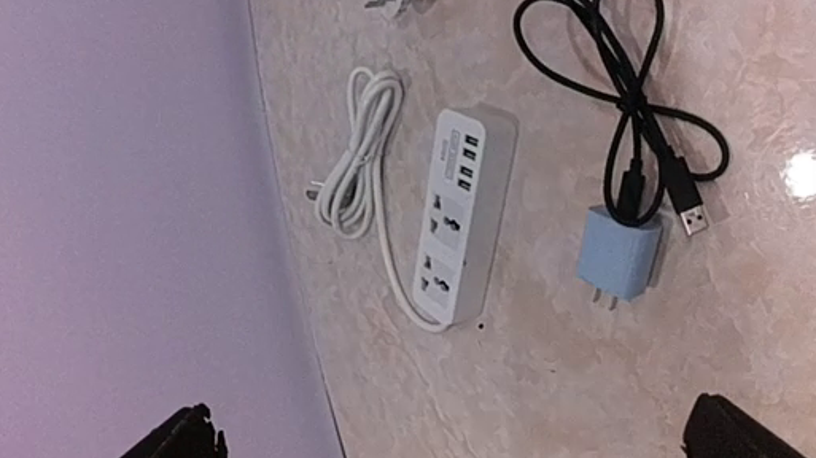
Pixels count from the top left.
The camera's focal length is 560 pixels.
Direction to move the gripper sideways, away from the white power strip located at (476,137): left.
For the white power strip to get to the plug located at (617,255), it must be dragged across the image to the right.
The white power strip is the target; the vertical direction the plug needs to travel in the image is up.
